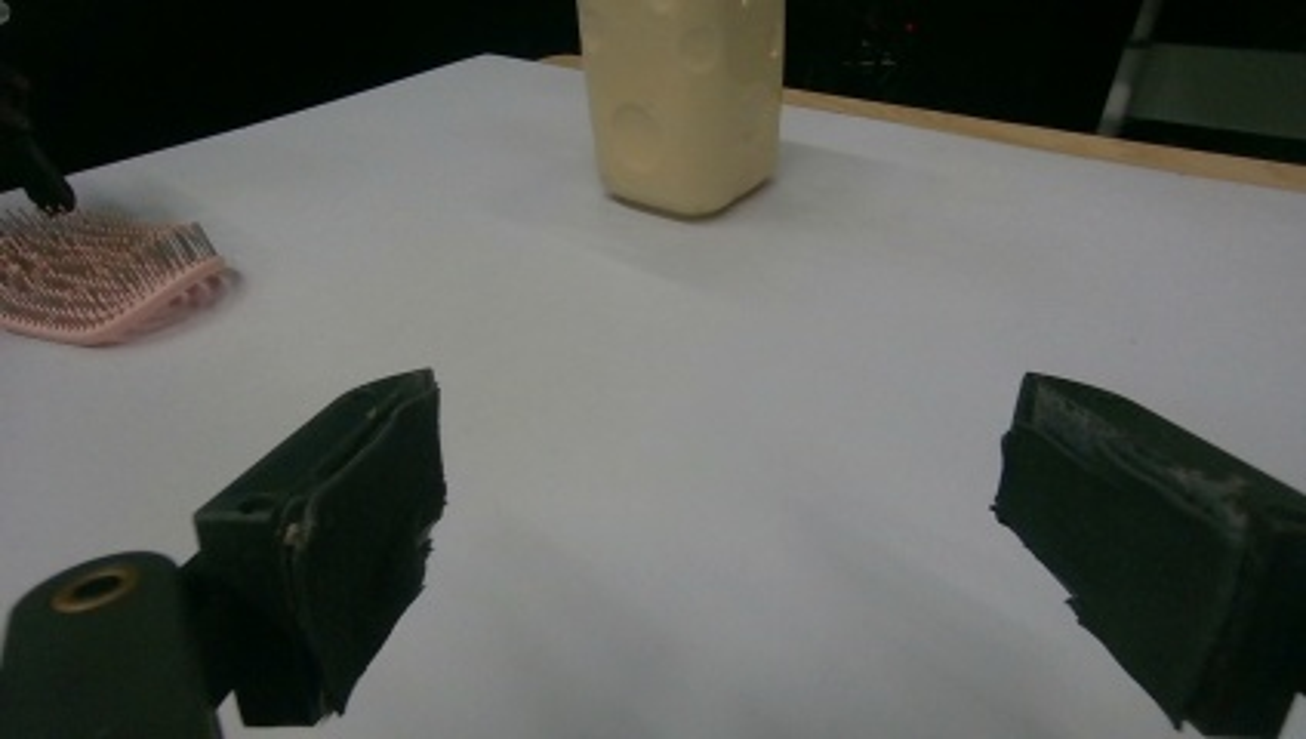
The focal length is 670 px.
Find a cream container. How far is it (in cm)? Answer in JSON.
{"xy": [688, 100], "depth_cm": 30.1}
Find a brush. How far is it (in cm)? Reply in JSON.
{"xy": [100, 278], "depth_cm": 31.4}
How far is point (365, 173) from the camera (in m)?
0.435
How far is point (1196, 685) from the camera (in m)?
0.064
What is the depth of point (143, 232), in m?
0.344
